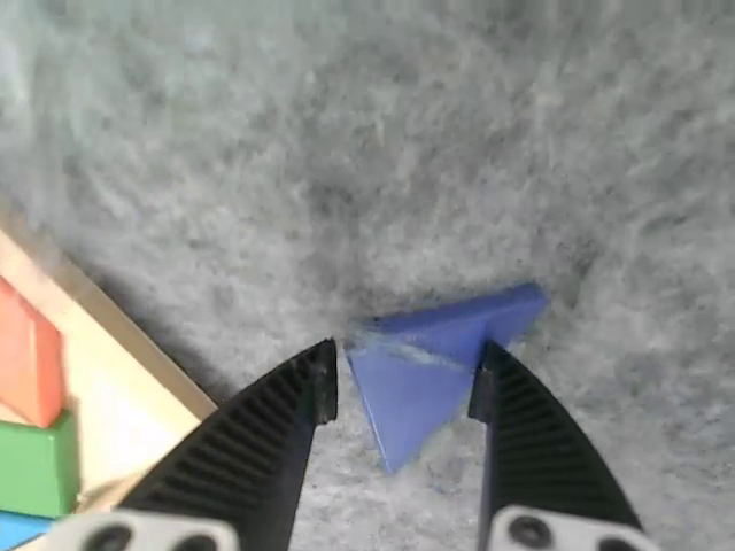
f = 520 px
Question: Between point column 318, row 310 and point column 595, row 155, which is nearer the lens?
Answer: Point column 595, row 155.

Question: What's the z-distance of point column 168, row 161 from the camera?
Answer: 0.106 m.

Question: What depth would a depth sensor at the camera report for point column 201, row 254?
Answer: 0.116 m.

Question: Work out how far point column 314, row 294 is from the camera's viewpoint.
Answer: 0.120 m.

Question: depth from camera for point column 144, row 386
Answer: 0.124 m.

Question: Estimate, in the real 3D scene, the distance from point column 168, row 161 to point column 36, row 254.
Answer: 0.037 m.

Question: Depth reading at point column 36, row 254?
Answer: 0.113 m.

